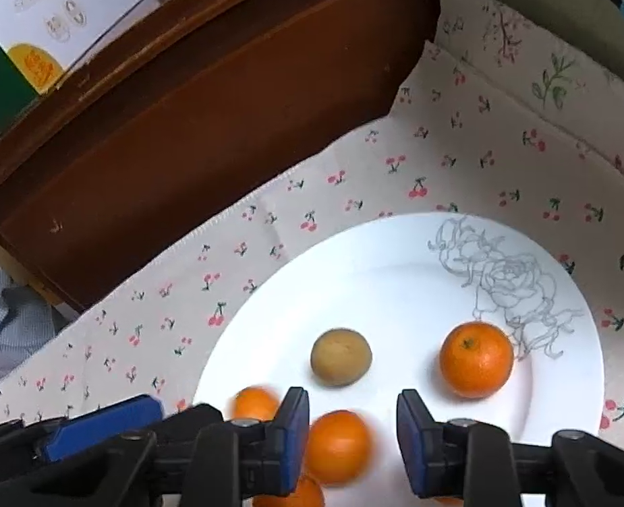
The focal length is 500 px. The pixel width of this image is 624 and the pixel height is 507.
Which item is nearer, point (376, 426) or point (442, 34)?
point (376, 426)

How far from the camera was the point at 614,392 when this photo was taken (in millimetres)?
173

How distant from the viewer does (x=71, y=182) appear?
1.299 ft

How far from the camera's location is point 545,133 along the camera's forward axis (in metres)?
0.241

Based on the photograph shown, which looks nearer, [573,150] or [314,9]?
[573,150]

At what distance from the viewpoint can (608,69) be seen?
18.0 centimetres

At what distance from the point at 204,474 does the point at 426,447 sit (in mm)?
48

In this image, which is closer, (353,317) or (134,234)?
(353,317)

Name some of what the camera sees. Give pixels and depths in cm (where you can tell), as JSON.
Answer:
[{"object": "small orange", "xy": [256, 404]}, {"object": "wooden headboard", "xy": [220, 99], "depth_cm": 37.0}, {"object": "brownish-yellow fruit", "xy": [340, 356], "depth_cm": 22.9}]

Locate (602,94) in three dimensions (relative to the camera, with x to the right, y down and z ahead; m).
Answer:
(0.124, -0.071, 0.184)

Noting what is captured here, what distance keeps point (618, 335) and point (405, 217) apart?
134 mm

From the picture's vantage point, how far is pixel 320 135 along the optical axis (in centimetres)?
40.1

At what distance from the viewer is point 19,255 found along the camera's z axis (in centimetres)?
44.1

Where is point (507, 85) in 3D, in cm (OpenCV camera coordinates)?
(10.9, -9.7, 25.9)

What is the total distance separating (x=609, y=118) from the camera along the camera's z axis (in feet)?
0.616

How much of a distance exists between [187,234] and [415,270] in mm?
216

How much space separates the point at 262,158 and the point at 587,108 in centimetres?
26.7

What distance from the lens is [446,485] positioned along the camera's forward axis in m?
0.093
